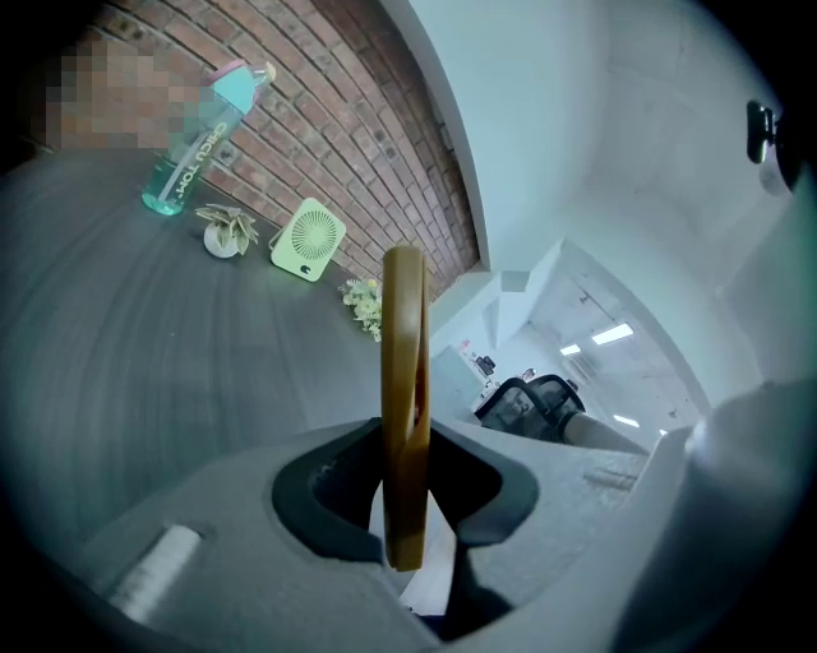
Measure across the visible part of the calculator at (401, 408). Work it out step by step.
Actual size ≈ 2.2 cm
Endpoints: (382, 408), (429, 408)
Size in the image = 429 − 382 = 47 px
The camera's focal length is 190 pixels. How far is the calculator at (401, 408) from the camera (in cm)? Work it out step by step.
Depth = focal length × actual size ÷ size in the image = 190 × 2.2 ÷ 47 = 8.9 cm
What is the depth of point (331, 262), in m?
0.714
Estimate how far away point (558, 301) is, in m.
3.269
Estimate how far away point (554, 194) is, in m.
1.046
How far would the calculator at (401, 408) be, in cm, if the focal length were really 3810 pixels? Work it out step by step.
Depth = focal length × actual size ÷ size in the image = 3810 × 2.2 ÷ 47 = 178.3 cm
